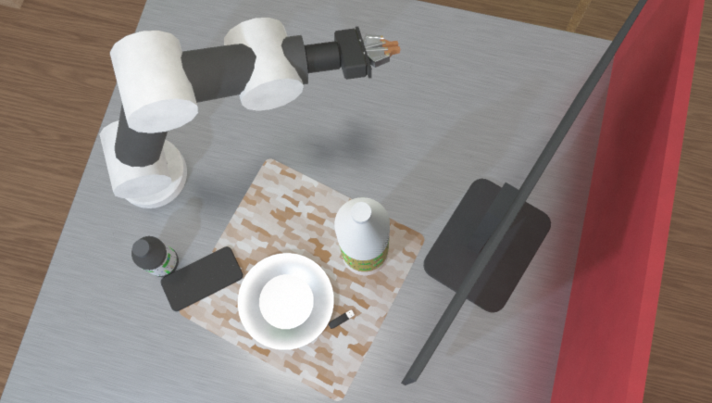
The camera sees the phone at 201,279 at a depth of 1.34 m.
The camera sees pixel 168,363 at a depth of 1.31 m.
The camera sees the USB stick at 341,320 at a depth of 1.31 m.
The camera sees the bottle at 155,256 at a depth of 1.26 m.
